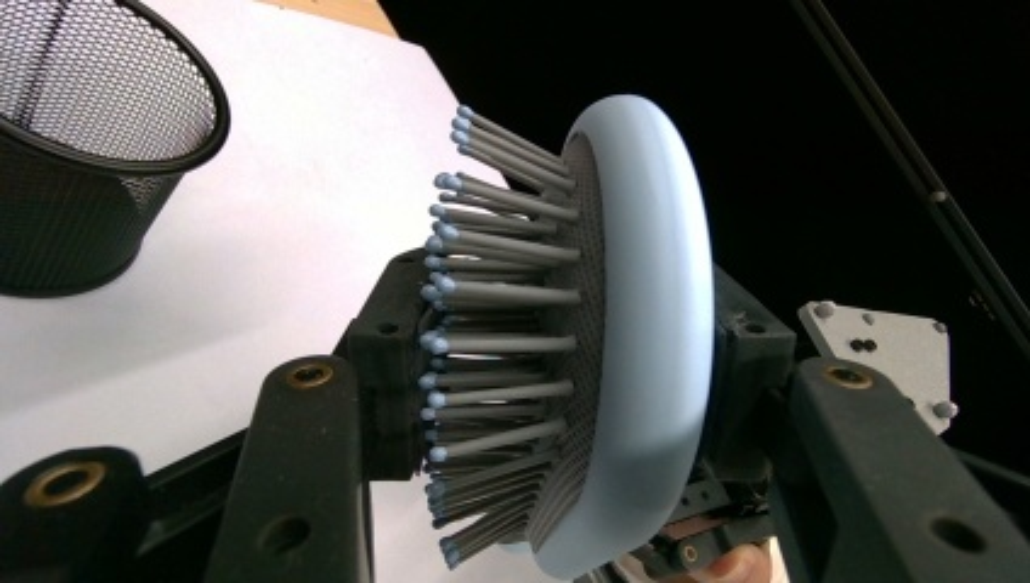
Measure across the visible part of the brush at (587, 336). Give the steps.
Real size ≈ 4.4 cm
Endpoints: (421, 336), (710, 336)
Apparent size = 710 - 421 = 289 px
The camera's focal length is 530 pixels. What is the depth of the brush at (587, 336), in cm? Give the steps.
Distance = focal length · real size / apparent size = 530 · 4.4 / 289 = 8.1 cm
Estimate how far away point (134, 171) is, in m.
0.173
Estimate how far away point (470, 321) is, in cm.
9.2
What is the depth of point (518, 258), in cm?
9.2
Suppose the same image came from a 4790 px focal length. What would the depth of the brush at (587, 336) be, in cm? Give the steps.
Distance = focal length · real size / apparent size = 4790 · 4.4 / 289 = 72.9 cm
